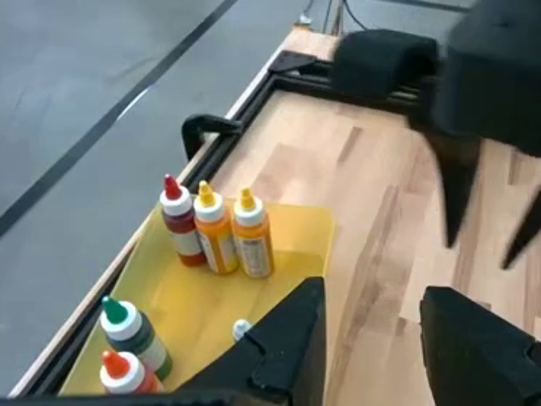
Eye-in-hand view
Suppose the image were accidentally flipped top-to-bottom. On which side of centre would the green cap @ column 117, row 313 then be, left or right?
left
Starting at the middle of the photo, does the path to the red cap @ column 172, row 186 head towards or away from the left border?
towards
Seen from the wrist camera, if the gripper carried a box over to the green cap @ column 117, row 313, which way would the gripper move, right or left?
left
